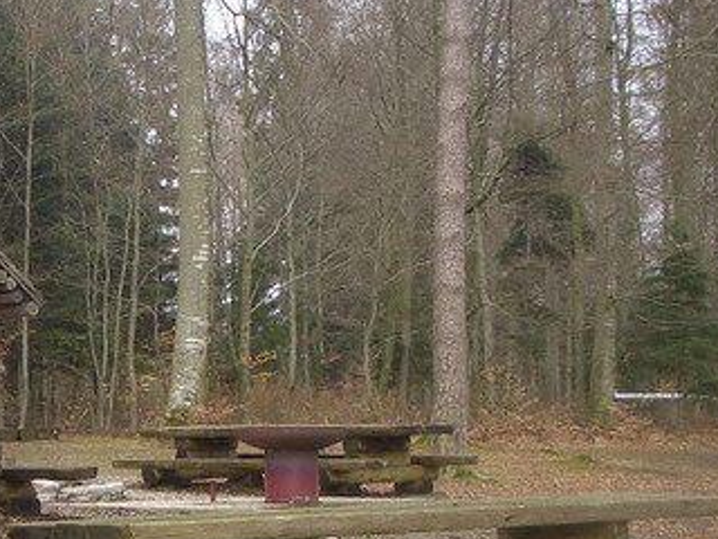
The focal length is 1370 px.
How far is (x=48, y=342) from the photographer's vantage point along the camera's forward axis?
32.5 metres

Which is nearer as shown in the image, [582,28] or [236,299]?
[582,28]

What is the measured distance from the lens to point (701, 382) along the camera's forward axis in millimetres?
35700

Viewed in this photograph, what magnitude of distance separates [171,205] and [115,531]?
31284 mm

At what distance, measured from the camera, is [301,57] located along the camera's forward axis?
27626mm

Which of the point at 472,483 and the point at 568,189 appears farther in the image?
the point at 568,189

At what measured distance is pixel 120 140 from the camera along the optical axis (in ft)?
107

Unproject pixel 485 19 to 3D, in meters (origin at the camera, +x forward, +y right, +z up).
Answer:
(26.98, 2.30, 4.63)

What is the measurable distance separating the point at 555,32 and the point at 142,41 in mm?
9767

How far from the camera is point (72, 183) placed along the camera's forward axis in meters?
32.1

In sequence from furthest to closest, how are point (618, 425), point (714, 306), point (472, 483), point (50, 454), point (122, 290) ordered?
point (714, 306) → point (122, 290) → point (618, 425) → point (50, 454) → point (472, 483)

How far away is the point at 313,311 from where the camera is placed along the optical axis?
3752cm

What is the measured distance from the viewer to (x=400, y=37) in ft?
92.9

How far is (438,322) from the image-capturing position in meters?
15.9

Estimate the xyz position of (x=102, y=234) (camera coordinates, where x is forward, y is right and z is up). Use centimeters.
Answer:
(3202, -600, 84)

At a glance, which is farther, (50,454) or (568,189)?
(568,189)

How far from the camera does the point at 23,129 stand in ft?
103

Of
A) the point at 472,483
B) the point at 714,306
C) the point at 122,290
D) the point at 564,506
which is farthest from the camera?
the point at 714,306

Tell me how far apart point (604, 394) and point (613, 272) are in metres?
4.77

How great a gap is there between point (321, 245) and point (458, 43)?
17894 mm

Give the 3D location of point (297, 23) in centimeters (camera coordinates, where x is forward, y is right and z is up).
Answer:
(2116, -96, 365)

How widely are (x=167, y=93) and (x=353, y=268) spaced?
6766 mm

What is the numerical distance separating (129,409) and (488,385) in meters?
9.62
